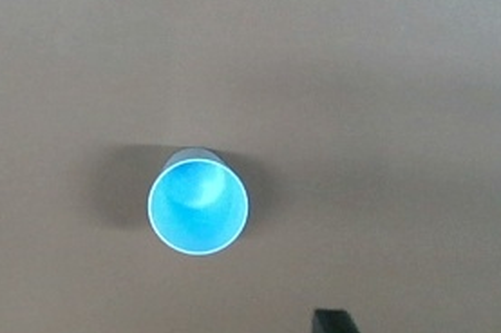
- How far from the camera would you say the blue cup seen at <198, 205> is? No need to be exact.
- Approx. 60 centimeters.
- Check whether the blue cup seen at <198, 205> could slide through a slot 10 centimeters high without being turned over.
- Yes.
